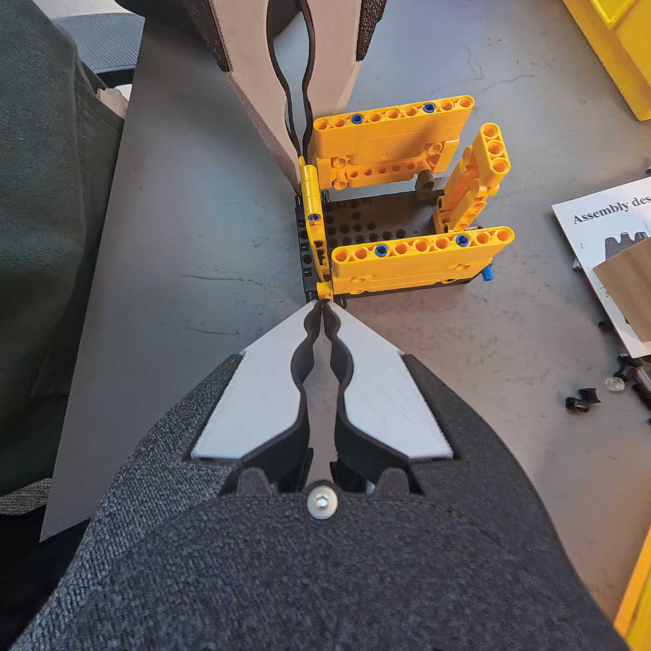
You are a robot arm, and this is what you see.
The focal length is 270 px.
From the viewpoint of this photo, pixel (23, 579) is 13.6 cm away.
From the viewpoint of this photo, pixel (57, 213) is 16.9 cm away.
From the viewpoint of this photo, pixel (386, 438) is 6.7 cm away.
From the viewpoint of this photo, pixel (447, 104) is 12.3 cm away.
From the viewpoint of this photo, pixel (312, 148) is 14.1 cm away.
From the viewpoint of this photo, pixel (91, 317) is 18.4 cm away.
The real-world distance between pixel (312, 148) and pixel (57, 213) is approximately 16.3 cm.
